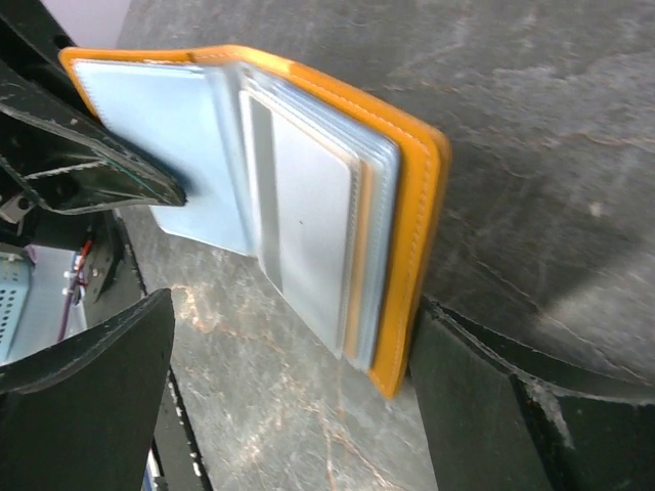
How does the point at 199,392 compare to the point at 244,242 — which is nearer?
the point at 244,242

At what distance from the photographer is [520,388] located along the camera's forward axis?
0.07 metres

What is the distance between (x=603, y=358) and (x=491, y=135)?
78mm

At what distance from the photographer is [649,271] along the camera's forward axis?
11.9 centimetres

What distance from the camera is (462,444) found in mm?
97

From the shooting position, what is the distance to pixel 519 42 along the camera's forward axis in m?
0.16

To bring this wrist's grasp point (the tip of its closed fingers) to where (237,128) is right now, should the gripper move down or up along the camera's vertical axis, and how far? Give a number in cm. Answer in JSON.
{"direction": "up", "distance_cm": 5.7}

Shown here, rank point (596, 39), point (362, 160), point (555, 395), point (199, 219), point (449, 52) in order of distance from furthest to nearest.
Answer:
1. point (199, 219)
2. point (449, 52)
3. point (596, 39)
4. point (362, 160)
5. point (555, 395)

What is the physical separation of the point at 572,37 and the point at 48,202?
224 millimetres

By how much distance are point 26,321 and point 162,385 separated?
29.57 inches

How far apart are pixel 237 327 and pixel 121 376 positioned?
0.15 metres

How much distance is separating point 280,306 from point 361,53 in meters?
0.13

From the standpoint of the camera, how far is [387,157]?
0.10m

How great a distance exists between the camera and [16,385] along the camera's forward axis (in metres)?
0.07

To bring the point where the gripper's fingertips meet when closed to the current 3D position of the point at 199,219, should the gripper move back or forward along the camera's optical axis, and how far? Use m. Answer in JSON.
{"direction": "forward", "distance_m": 0.048}

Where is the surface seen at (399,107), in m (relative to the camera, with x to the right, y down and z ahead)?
(0.030, -0.058, 0.190)

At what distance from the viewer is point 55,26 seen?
178 mm

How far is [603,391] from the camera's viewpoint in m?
0.07

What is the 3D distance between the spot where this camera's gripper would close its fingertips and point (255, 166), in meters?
0.05

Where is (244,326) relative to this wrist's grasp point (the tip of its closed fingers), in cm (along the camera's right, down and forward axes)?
(-3.3, 2.8, 9.6)

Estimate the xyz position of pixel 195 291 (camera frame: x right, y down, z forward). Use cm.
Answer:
(-8.9, 3.1, 29.3)

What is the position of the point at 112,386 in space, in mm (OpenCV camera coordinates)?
(-46, 30, 91)

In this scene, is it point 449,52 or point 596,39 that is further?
point 449,52

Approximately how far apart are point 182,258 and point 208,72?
0.20 meters

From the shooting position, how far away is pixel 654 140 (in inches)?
4.86

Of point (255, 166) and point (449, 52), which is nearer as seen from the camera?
point (255, 166)

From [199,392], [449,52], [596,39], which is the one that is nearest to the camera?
[596,39]
